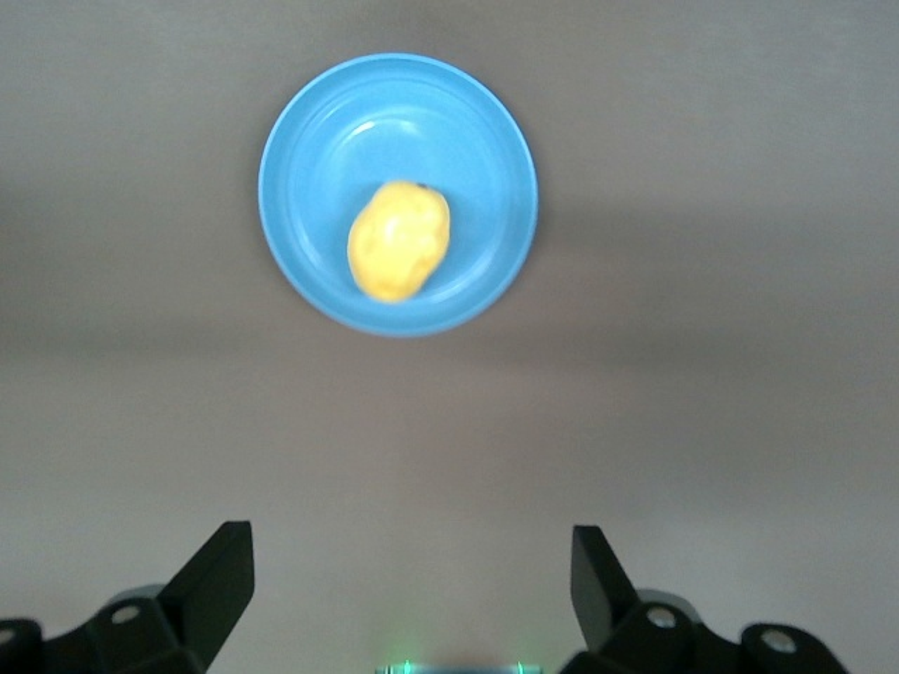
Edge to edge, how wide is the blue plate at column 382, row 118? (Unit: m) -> 0.200 m
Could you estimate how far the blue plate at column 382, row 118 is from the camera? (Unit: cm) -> Around 38.4 cm.
